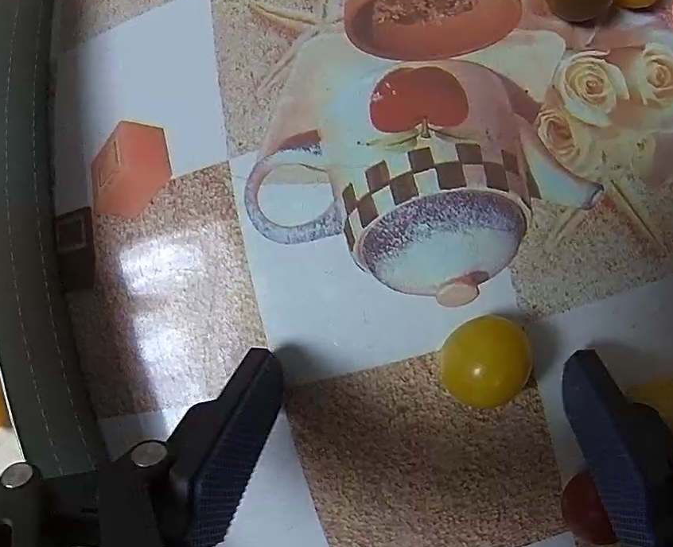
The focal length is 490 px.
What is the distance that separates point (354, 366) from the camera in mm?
125

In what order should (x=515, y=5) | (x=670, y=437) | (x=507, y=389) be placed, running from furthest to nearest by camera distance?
(x=515, y=5) → (x=507, y=389) → (x=670, y=437)

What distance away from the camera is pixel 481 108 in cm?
12.3

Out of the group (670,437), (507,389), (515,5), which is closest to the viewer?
(670,437)

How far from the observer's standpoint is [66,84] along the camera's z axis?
149mm

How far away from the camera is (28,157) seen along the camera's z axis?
135 millimetres

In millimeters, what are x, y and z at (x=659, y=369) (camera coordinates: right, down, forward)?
(85, 28, 110)

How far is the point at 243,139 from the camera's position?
0.134 meters

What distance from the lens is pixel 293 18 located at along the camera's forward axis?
0.135m

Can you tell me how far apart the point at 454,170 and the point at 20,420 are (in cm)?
13.3

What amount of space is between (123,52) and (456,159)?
117mm

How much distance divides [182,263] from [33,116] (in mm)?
80

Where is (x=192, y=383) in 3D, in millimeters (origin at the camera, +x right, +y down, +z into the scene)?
(-41, 31, 132)

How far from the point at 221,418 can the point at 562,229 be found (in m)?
0.094

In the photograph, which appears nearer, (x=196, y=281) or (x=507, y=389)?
(x=507, y=389)

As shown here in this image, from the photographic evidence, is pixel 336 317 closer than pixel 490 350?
No

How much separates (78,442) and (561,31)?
187 mm

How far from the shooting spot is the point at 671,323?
11.1 cm

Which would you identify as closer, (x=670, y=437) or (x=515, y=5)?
(x=670, y=437)

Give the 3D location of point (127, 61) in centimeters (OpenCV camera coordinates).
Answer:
(-7.3, -6.8, 14.4)

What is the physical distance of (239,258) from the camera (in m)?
0.132

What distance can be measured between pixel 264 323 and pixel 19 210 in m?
0.085

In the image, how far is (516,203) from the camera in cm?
12.0
